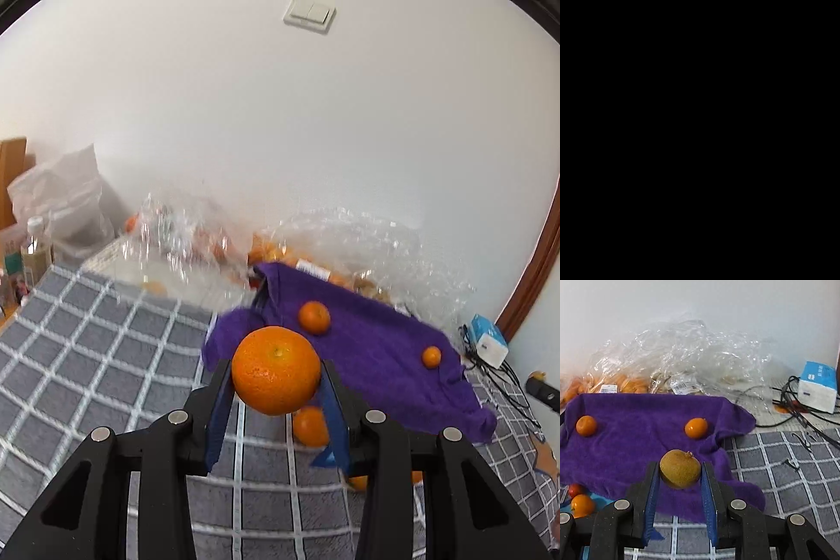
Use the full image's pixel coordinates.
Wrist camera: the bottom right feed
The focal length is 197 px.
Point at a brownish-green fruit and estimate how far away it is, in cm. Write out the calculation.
Location: (680, 469)
Edge pixels: (659, 469), (701, 469)
Span in the image = 701 − 659 = 42 px
Physical span ≈ 2.4 cm
Distance from the camera = focal length × physical span ÷ span in the image = 197 × 2.4 ÷ 42 = 11.3 cm
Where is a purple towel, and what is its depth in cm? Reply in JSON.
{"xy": [644, 442], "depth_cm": 31.4}
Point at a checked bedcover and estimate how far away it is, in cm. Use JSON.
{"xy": [787, 471], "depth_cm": 23.1}
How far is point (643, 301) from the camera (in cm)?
40.6
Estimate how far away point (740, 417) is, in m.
0.33
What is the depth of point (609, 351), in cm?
42.4
